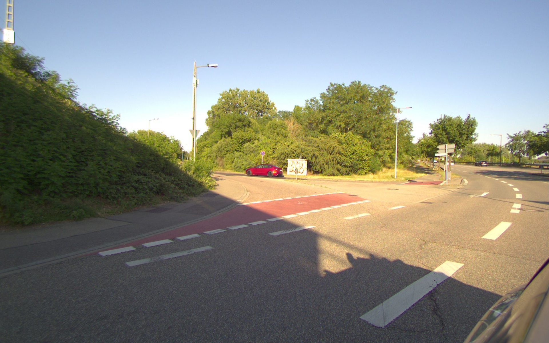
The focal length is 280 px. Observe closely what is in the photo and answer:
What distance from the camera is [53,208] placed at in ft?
22.8

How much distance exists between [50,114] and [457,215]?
13409 mm

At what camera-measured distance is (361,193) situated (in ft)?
51.3

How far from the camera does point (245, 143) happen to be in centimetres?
4470

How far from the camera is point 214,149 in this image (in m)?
47.2

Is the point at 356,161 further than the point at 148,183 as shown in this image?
Yes

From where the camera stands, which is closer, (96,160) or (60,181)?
(60,181)

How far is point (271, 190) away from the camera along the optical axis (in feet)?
50.2

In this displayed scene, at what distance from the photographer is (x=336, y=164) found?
3672cm

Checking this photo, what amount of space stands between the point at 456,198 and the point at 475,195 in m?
2.09

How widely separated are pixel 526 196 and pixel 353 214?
40.8 ft

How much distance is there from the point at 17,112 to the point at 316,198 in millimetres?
10862

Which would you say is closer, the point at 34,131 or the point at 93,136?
the point at 34,131

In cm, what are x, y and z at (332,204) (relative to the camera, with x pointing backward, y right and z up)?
(-1091, 239, -134)

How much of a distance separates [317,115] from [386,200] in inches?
1605

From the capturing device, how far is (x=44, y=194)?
697 centimetres

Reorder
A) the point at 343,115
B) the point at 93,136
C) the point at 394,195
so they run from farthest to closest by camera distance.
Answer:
1. the point at 343,115
2. the point at 394,195
3. the point at 93,136

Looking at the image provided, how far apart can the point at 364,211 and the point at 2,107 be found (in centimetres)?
1188

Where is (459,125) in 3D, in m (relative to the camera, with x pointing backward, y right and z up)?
(-36.99, 24.55, 5.42)

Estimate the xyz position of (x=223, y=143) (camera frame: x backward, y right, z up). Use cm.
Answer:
(-4638, -767, 381)

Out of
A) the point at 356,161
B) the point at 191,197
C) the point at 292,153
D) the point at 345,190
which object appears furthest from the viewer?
the point at 292,153

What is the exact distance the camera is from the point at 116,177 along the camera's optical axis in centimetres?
958

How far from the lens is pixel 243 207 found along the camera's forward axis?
397 inches
